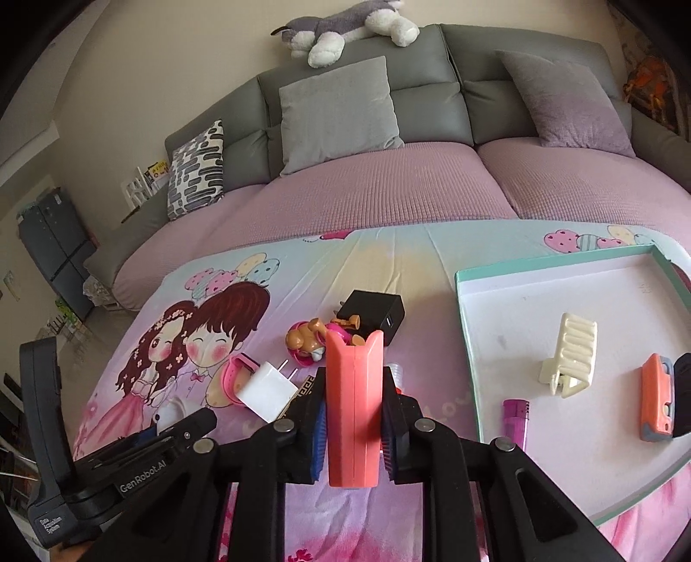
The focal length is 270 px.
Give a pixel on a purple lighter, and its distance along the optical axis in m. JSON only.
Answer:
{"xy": [516, 419], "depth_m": 0.144}

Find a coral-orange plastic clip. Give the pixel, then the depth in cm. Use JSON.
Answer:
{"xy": [354, 402], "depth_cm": 9.0}

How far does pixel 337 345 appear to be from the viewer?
0.094m

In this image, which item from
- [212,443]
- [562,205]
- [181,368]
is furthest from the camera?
[562,205]

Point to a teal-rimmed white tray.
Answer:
(467, 328)

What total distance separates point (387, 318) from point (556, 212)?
1.227ft

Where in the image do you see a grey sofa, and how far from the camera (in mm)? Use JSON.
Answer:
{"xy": [432, 87], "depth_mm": 650}

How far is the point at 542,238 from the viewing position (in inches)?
10.39

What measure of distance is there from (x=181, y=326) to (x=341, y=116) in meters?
0.718

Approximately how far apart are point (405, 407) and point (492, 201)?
436 millimetres

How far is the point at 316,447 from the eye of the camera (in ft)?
0.244

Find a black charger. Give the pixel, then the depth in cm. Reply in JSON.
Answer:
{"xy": [375, 315], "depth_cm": 23.1}

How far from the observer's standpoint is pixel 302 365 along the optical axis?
0.799 ft

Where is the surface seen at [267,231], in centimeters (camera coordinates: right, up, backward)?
(-17.2, 15.4, -52.3)

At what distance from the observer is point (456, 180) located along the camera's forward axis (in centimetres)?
45.1

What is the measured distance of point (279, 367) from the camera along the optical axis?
0.835 feet

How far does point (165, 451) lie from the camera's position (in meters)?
0.105

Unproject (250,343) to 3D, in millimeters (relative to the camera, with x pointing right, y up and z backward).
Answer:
(-116, -43, -290)

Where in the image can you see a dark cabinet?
(56,255)

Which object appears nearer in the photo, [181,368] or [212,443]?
[212,443]

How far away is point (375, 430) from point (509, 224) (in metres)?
0.337

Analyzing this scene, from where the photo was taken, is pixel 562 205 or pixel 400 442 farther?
pixel 562 205

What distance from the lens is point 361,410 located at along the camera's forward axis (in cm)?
9.0
